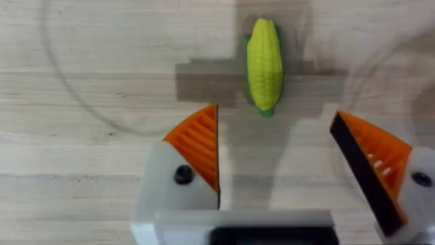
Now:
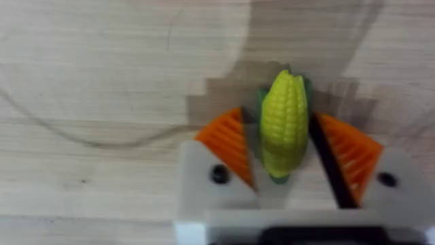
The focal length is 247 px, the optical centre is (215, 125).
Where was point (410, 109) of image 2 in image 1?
[360, 49]
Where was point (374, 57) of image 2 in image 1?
[325, 9]
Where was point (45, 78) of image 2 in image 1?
[91, 38]
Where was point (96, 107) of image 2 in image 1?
[126, 60]
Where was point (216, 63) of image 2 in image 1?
[213, 20]
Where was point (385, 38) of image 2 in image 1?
out of view
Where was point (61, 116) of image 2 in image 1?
[100, 69]
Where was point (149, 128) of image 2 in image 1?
[165, 76]
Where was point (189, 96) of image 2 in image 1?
[195, 47]
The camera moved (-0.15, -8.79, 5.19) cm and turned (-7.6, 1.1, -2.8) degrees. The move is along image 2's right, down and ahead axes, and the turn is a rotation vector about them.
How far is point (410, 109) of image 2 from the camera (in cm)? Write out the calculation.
Match in image 1: (360, 49)
Lens distortion: small
Corrected for the turn = (360, 49) rotated by (7.6, -1.1, 2.8) degrees = (365, 20)
Shift in y = 20 - 109 = -89 px
Pixels from centre = 20 - 125 = -105 px
Depth = (focal length × move down - pixels from centre × move ahead) / shift = (247 × (-8.79) - (-105) × 5.19) / (-89) = (-2171.13 - (-544.95)) / (-89) = -1626.18 / (-89) = 18.3 cm
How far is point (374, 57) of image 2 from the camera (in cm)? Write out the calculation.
Match in image 1: (325, 9)
Lens distortion: small
Corrected for the turn = (325, 9) rotated by (7.6, -1.1, 2.8) degrees = (334, -27)
Shift in y = -27 - 57 = -84 px
Pixels from centre = -27 - 125 = -152 px
Depth = (focal length × move down - pixels from centre × move ahead) / shift = (247 × (-8.79) - (-152) × 5.19) / (-84) = (-2171.13 - (-788.88)) / (-84) = -1382.25 / (-84) = 16.5 cm
